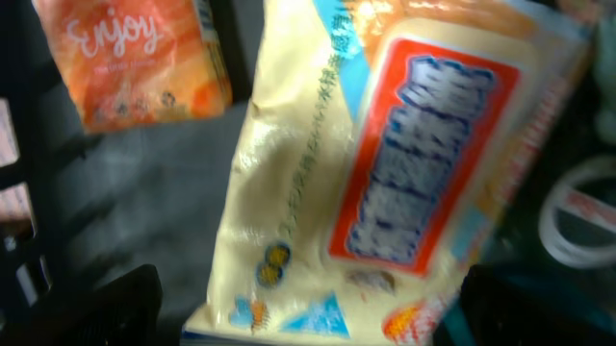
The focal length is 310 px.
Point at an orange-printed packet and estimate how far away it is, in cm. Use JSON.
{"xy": [136, 48], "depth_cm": 10.4}
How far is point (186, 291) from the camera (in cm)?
16.8
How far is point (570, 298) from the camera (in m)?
0.173
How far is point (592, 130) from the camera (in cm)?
13.5
